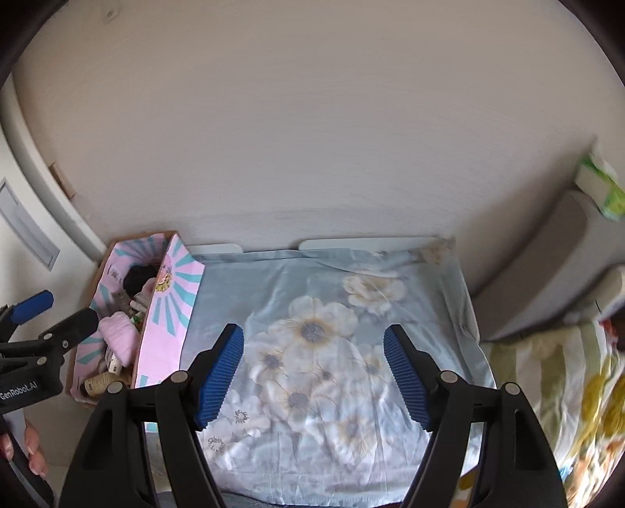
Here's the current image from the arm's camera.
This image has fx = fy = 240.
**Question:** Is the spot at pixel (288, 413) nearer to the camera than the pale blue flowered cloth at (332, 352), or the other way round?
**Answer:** the spot at pixel (288, 413)

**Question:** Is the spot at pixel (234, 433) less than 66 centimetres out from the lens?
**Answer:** yes

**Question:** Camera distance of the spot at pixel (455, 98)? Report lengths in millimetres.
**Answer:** about 212 millimetres

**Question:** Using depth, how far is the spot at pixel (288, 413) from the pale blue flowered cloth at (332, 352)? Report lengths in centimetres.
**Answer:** about 11.6 centimetres

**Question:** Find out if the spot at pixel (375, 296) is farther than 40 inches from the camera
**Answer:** no

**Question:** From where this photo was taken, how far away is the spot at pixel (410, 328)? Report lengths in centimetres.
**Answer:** about 36.6 centimetres

